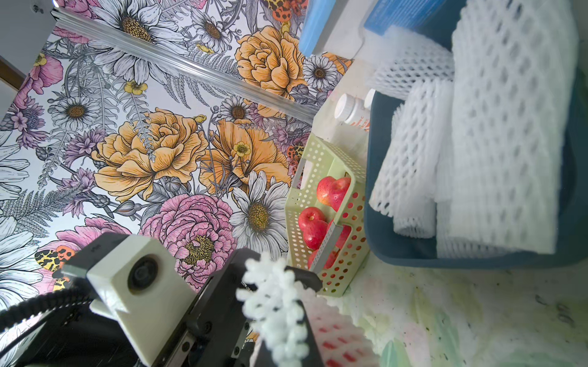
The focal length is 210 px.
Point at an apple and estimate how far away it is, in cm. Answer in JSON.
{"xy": [311, 214], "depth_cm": 46.4}
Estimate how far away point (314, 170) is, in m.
0.54
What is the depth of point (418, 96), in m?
0.15
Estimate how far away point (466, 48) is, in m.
0.12
